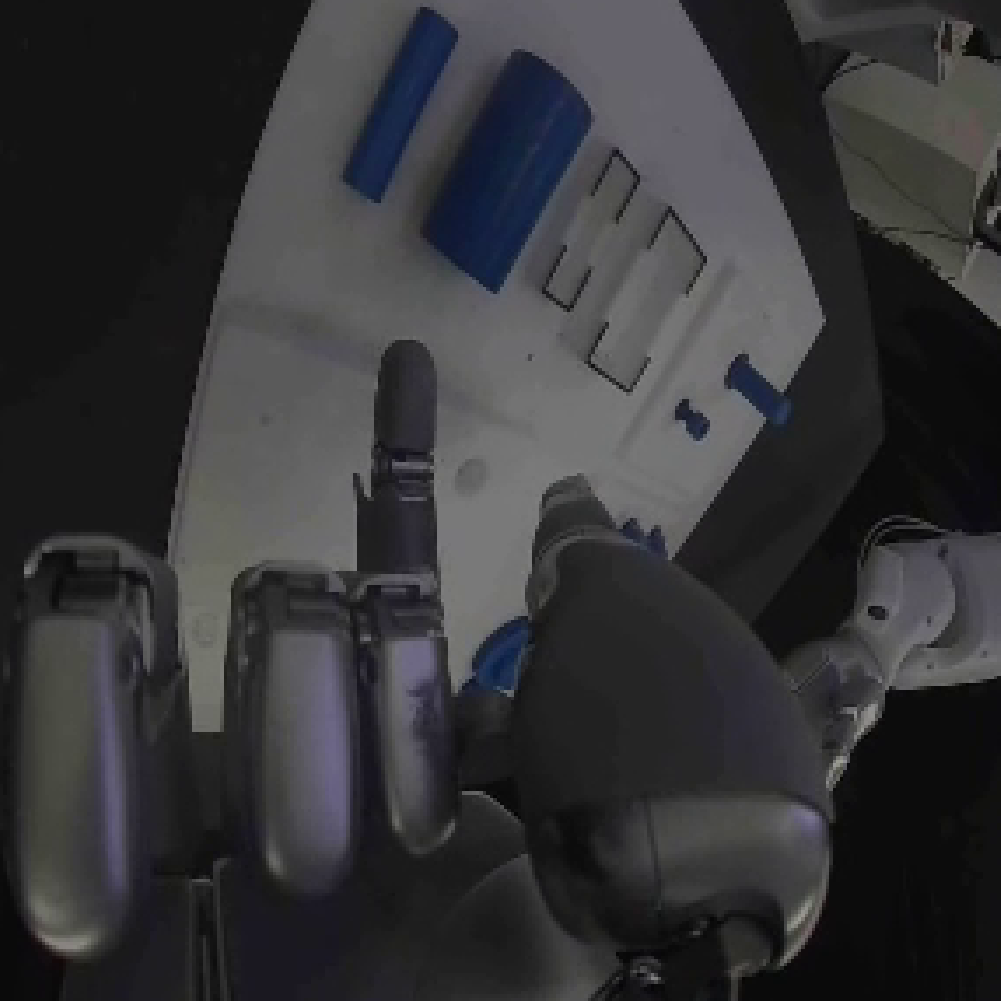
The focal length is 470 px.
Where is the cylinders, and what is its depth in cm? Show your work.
Pixel: (502, 166)
Edge pixels: (456, 263), (558, 75)
Size in the image = sqrt((558 - 456)^2 + (263 - 75)^2) = 214 px
True size: about 6.1 cm
Distance = focal length * true size / size in the image = 470 * 6.1 / 214 = 13.4 cm
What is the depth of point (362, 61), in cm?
12.1
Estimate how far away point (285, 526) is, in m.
0.21
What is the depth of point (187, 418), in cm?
16.6
